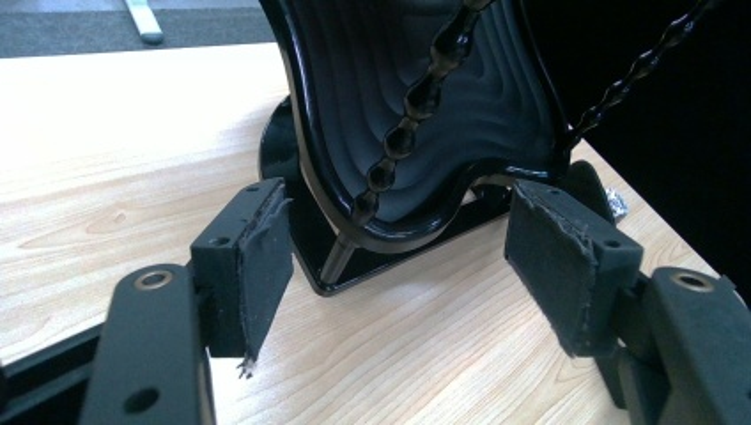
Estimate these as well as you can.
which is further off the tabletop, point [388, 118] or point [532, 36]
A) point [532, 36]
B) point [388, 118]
A)
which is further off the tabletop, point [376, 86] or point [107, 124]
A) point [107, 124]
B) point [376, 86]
B)
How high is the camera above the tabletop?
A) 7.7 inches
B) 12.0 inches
B)
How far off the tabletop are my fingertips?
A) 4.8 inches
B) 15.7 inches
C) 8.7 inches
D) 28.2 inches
C)
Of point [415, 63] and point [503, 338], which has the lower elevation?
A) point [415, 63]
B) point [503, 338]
B)
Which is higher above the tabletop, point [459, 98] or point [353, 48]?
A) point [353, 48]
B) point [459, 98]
A)
